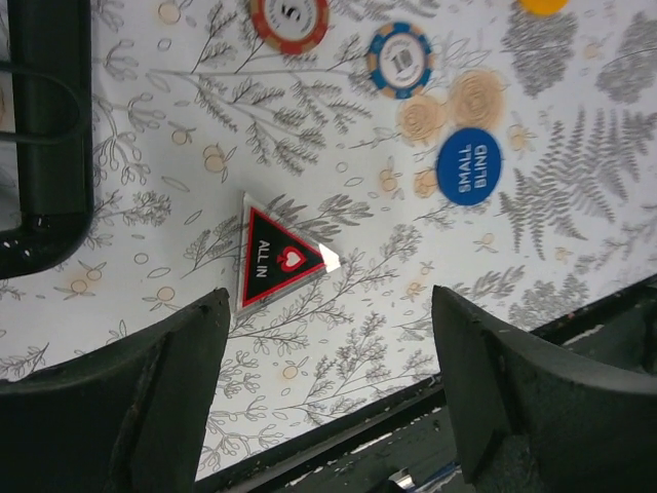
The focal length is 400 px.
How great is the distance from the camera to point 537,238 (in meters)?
0.294

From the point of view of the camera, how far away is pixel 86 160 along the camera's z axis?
17.4cm

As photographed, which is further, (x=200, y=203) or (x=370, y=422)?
(x=370, y=422)

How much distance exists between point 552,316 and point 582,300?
32 mm

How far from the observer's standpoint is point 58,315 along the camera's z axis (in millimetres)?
197

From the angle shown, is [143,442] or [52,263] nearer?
[143,442]

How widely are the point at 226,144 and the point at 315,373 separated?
149 mm

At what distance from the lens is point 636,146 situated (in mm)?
306

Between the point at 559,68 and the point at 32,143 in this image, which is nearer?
the point at 32,143

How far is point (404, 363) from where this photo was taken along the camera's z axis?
11.04 inches

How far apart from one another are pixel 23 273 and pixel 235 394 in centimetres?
12.9

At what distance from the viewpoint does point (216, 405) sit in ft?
0.783

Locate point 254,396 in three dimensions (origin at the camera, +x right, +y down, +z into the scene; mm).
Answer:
(-49, 92, 246)

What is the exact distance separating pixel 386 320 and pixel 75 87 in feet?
0.680

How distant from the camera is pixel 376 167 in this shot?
9.28 inches

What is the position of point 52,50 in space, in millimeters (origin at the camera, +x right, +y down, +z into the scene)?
(-109, -76, 154)

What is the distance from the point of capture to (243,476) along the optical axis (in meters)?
0.259

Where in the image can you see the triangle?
[275,254]
